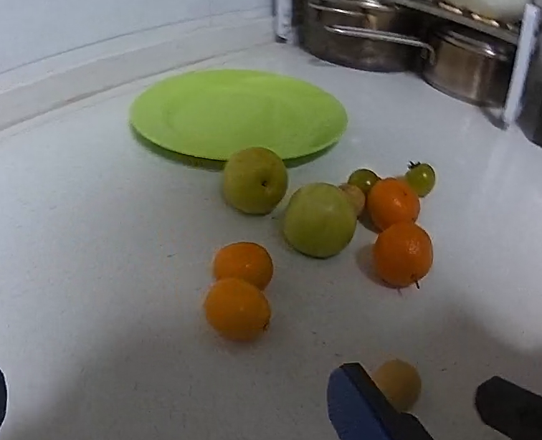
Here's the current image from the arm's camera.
**Question:** How far does the camera sit from the brownish fruit seen at (398,382)? [centimetres]
**Answer:** 20.7

**Question:** Checking: how far is the surface at (135,393) from my camera right now? [centimetres]
**Answer:** 21.0

**Question:** Find the real distance, not the image one, between the surface at (338,322) and the brownish fruit seen at (398,382). [centimetres]
**Answer:** 6.4

**Question:** The surface at (456,327) closer than 10cm to the lens? Write 1 for yes and 0 for no.
**Answer:** 0

**Question:** For the surface at (34,269) and the surface at (348,155), whose distance to the camera is larger?
**Answer:** surface at (348,155)

**Question:** Estimate depth: the surface at (338,322). [centimetres]
**Answer:** 26.3

**Question:** hey which is further back, the surface at (514,96) or the surface at (199,185)
**Answer:** surface at (514,96)

**Question:** Estimate the distance that separates the surface at (34,269) and the surface at (199,185). [centimetres]
**Answer:** 15.3

